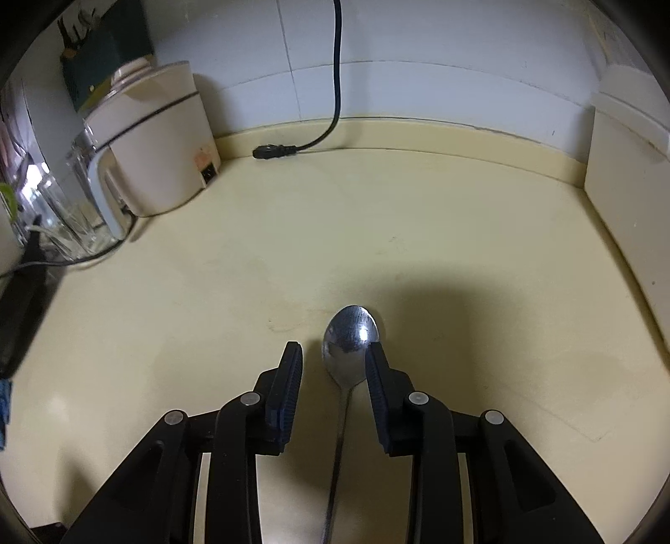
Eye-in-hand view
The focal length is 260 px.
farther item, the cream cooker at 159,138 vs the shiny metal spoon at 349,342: cream cooker
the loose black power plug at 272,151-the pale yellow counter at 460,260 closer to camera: pale yellow counter
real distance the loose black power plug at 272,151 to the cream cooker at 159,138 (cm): 16.2
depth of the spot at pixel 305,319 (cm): 15.5
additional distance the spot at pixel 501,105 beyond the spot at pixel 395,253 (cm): 3.1
